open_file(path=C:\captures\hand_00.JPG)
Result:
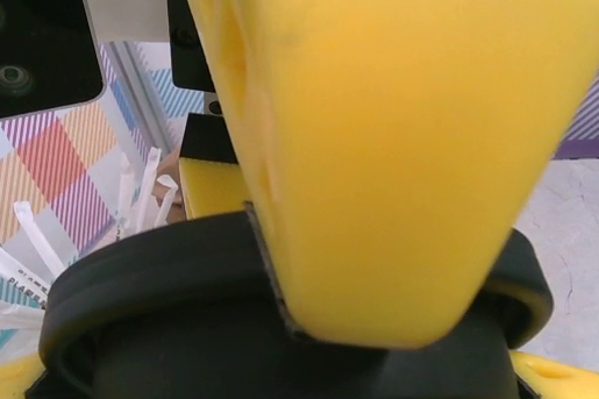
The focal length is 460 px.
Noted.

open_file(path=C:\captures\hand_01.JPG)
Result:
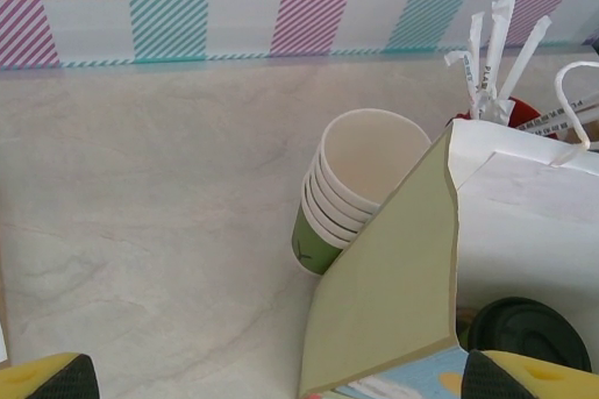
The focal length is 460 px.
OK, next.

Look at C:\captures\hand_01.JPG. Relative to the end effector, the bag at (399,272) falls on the right.
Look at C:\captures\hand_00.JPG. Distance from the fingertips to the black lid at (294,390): 4.5 cm.
